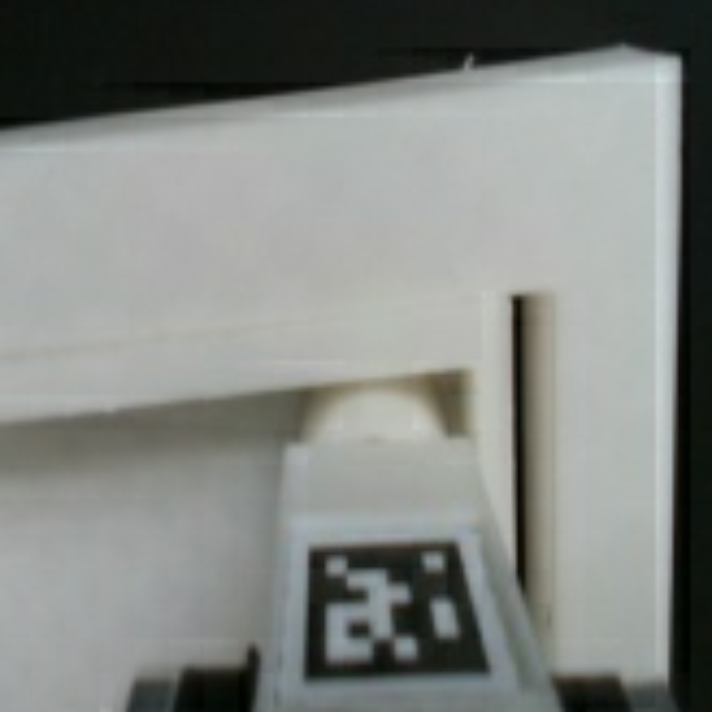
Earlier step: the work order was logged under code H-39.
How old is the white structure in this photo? I can't tell its age from a photo.
What's the depth to the surface at (462, 58) in millimetres? 138 millimetres
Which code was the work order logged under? H-39
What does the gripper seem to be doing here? Reaching under a white ledge
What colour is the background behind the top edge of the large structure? The background there is black.
